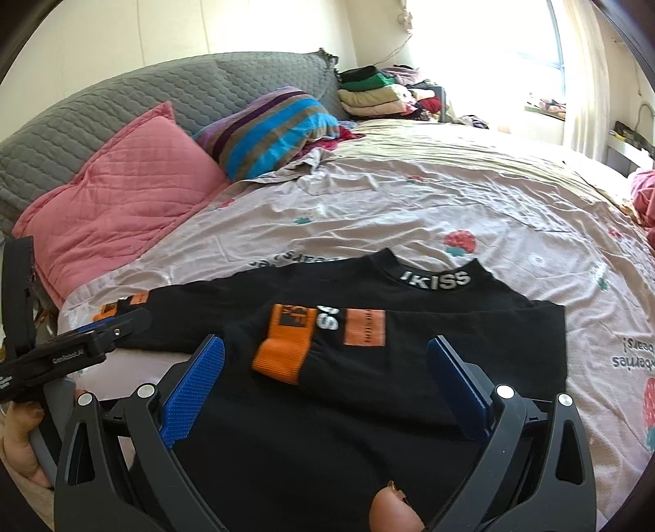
[request] Depth order question: does the surface at <513, 207> come after the pink quilted pillow at pixel <123, 196> going away from the camera? Write 1 for yes and 0 for no. If it isn't there, say skip.
[reply] 0
[request] Which one is deeper in the image, the surface at <464, 154> or the surface at <277, 402>?
[reply] surface at <464, 154>
[request] Give a pixel on the printed bedsheet, and its distance along the optical axis in mm. If it isn't there, say skip.
[reply] <470, 196>, 471 mm
[request] At which pixel can you see a striped pillow, and how far away, in mm? If it isn't there, say skip.
[reply] <270, 131>, 731 mm
[request] Need depth of the surface at <423, 269> from the camera. In mm, please. Just the number.
[reply] 339
[request] Between the surface at <265, 232> and the grey headboard at pixel <143, 94>, what's closest to the camera? If it isn't there, say skip.
[reply] surface at <265, 232>
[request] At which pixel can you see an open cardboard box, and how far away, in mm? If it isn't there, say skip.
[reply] skip
